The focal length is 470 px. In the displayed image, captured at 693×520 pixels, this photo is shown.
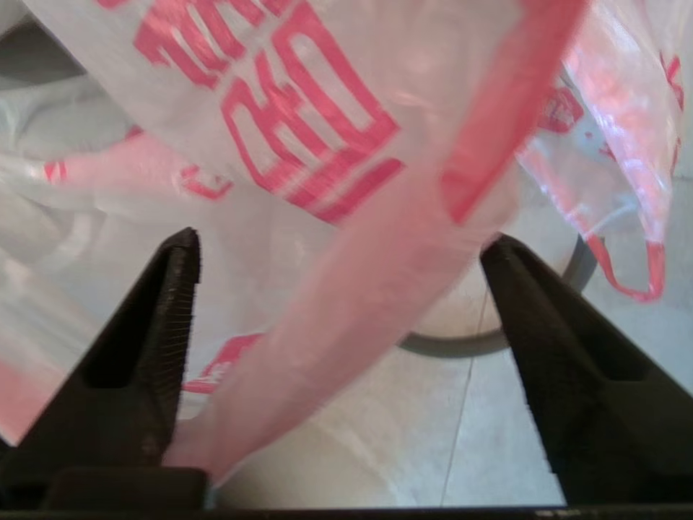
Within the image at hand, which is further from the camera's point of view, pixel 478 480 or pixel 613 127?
pixel 478 480

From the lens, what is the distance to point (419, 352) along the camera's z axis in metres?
0.499

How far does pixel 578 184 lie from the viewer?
1.058 feet

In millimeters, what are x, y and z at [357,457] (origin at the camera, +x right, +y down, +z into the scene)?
(12, 227, 535)

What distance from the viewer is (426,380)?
20.10 inches

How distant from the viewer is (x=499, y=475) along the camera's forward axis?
547 mm

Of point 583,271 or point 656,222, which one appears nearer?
point 656,222

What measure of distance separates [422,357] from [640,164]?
304 millimetres

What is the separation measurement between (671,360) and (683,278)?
0.311 ft

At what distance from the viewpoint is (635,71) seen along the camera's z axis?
23.9 centimetres

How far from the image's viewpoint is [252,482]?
0.538 meters

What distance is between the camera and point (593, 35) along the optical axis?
0.784 feet

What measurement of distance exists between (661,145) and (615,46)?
5.4cm

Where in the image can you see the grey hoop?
(457, 346)

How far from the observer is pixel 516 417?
1.732 ft

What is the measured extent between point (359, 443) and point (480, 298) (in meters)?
0.214

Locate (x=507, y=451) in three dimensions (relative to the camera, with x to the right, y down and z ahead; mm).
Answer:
(181, 216, 539)
